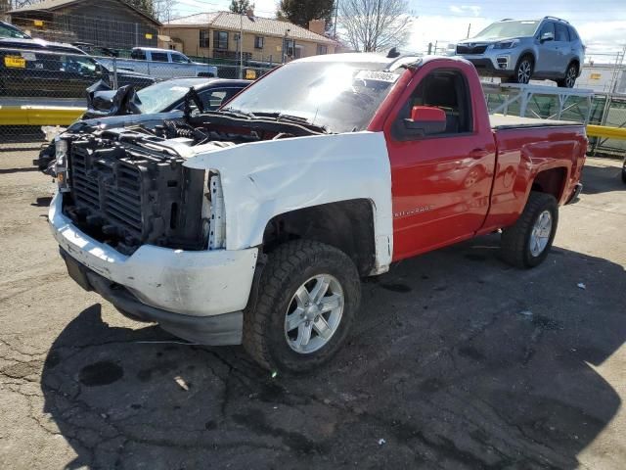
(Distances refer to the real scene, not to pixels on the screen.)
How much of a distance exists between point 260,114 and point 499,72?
31.6 feet

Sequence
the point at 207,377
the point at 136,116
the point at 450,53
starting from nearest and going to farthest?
the point at 207,377 → the point at 136,116 → the point at 450,53

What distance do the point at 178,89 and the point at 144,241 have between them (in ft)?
19.2

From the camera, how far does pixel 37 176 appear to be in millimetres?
8391

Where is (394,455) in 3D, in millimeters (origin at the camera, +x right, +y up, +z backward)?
(429, -1160, -2756)

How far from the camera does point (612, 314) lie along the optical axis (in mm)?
4785

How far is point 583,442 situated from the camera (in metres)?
2.99

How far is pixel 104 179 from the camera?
3.22 meters

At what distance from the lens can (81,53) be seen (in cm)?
1378

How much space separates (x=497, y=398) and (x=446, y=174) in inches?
67.1

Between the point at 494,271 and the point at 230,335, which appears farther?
the point at 494,271

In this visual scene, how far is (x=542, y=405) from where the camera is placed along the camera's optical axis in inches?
130

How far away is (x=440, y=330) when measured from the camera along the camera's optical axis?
13.8 ft

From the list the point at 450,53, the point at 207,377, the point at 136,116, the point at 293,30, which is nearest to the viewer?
the point at 207,377

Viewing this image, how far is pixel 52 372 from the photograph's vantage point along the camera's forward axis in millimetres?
3287

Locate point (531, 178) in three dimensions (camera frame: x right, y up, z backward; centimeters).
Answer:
(218, 56, -524)

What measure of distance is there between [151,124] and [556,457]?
4069 millimetres

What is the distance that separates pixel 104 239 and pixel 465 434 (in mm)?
2479

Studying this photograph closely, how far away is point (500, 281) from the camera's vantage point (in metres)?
5.41

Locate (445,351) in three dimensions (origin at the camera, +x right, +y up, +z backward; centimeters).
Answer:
(98, -86, -389)

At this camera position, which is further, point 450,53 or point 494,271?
point 450,53

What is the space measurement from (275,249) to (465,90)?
2.41m

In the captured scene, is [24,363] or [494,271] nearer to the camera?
[24,363]
